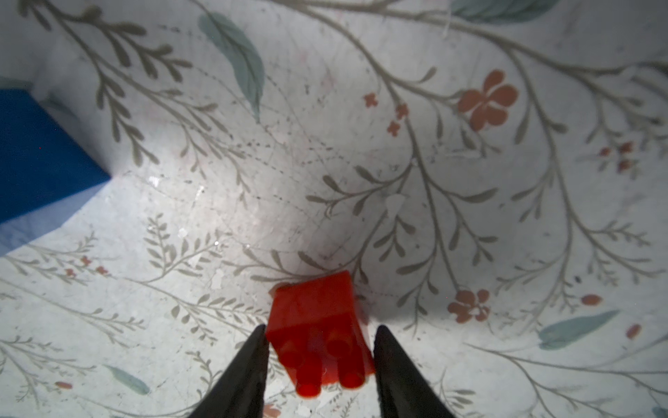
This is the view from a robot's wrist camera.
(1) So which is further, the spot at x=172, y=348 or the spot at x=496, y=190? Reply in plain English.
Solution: It would be the spot at x=172, y=348.
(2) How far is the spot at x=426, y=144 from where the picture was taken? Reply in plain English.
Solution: 7.4 cm or so.
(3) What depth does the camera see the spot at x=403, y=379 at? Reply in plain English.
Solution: Depth: 6.7 cm.
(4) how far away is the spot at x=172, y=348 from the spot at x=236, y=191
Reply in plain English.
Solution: Best guess: 8.4 cm.
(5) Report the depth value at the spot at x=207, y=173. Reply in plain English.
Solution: The spot at x=207, y=173 sits about 7.8 cm away.
